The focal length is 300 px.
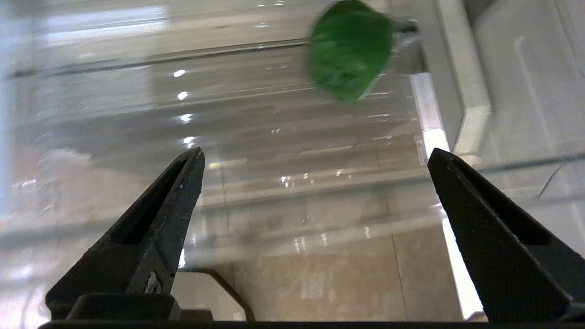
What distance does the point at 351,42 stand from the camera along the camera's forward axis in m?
0.229

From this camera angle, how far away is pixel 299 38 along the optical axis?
0.360m
